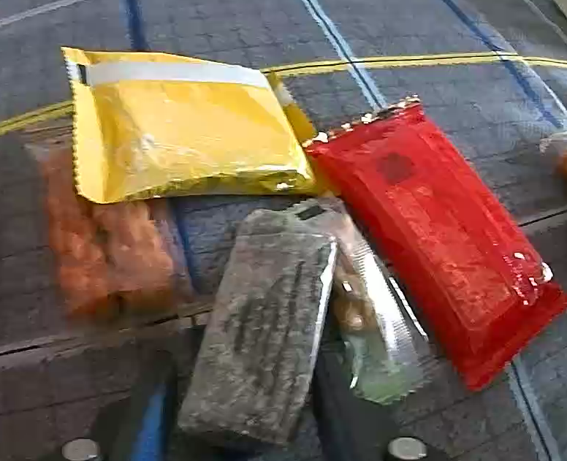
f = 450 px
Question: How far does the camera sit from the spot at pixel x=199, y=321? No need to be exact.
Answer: 14cm

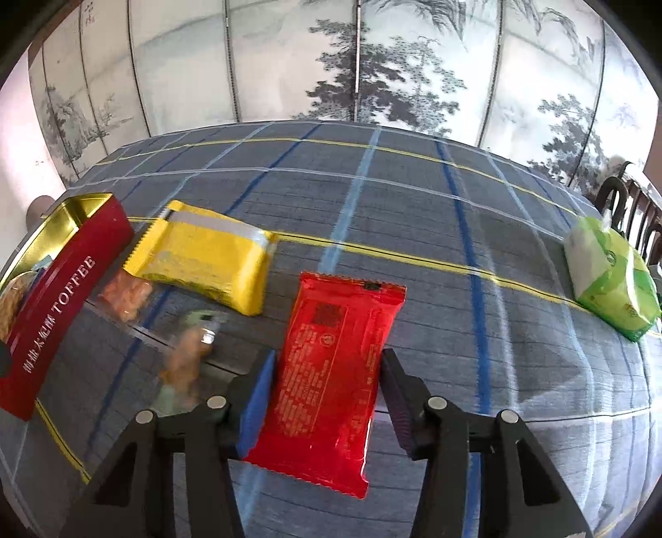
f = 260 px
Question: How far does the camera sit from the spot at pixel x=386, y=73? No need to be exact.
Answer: 60cm

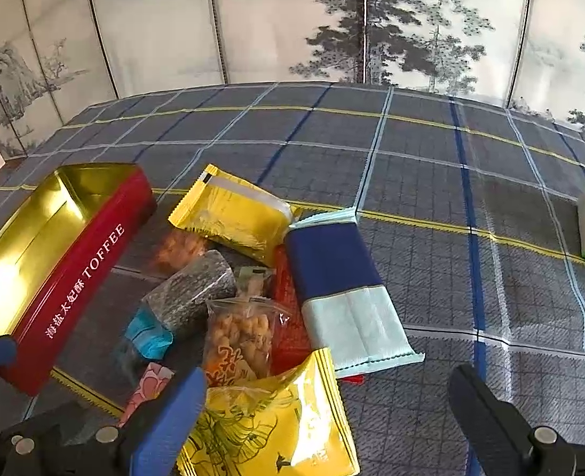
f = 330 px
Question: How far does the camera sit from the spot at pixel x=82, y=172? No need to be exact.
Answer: 34cm

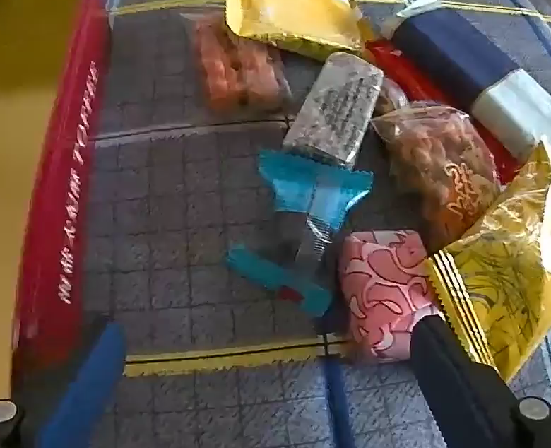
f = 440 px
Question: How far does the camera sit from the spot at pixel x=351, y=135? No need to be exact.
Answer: 17cm

